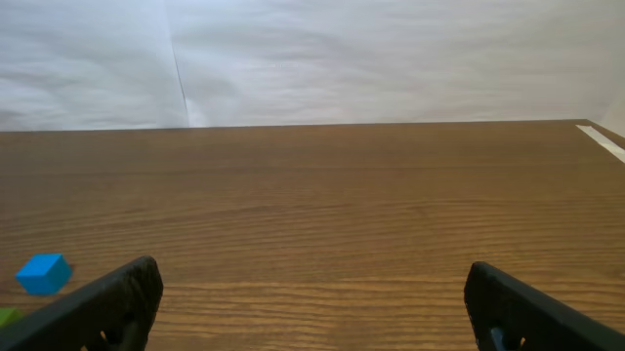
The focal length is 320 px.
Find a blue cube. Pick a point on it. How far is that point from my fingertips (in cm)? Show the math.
Where the fingertips would meet: at (312, 277), depth ≈ 9.9 cm
Blue cube: at (44, 273), depth ≈ 29.2 cm
Ahead = object depth − fingertip depth = 29.2 − 9.9 = 19.3 cm
Right of the fingertips ≈ -24.5 cm
Down from the fingertips ≈ 5.7 cm
Total distance = √(ahead² + right² + down²) = √(19.3² + (-24.5)² + 5.7²) = 31.7 cm
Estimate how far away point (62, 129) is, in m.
0.636
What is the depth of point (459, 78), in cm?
59.7
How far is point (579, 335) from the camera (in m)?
0.061
